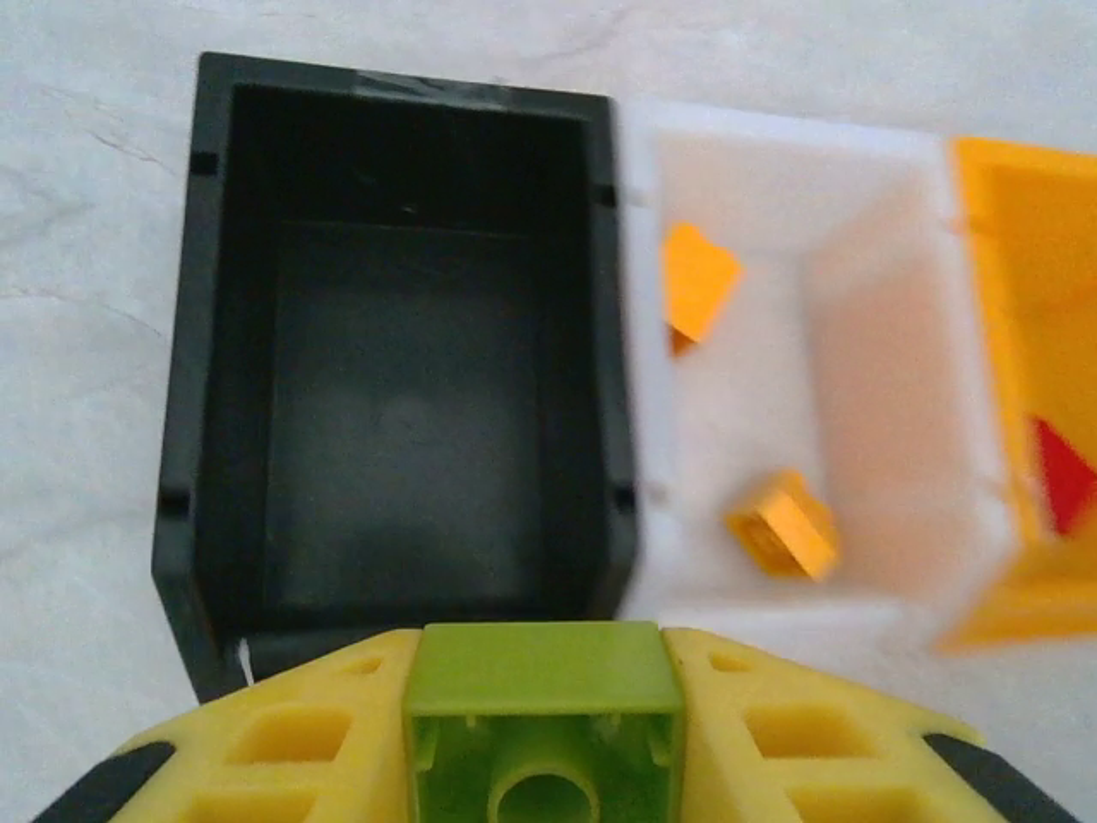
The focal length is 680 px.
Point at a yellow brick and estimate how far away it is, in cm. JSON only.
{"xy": [785, 527], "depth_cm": 23.7}
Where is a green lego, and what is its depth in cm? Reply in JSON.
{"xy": [539, 720], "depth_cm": 7.8}
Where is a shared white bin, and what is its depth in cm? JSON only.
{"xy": [840, 369], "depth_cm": 27.2}
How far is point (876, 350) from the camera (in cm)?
25.2
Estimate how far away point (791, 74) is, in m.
0.32
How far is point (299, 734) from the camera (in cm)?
7.1
